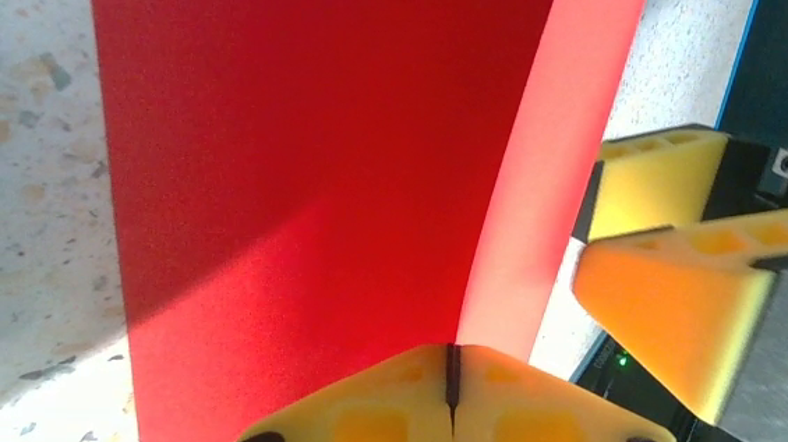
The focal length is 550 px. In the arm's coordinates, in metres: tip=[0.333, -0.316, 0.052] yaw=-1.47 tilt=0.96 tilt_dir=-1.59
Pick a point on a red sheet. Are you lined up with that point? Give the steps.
Red sheet: pixel (321, 11)
Where the gripper would land, going straight down: (347, 310)
Gap right in the picture ≈ 0.007 m (measured parallel to the ground, though from here the point appears left of the landing spot)
Gap up in the picture ≈ 0.056 m
Picture right, in the arm's axes = (cos(yaw), sin(yaw)) = (cos(-1.47), sin(-1.47)) = (0.101, -0.995)
Picture up, in the arm's axes = (-sin(yaw), cos(yaw)) = (0.995, 0.101)
Move = gap right × picture right + gap up × picture up = 0.007 × (0.101, -0.995) + 0.056 × (0.995, 0.101) = (0.056, -0.001) m
Goal = tip + move = (0.333, -0.316) + (0.056, -0.001) = (0.389, -0.317) m
Length of the move = √(0.056² + (-0.001)²) = 0.056 m
Lined up (within 0.02 m)? 0.056 ≥ 0.02, so no
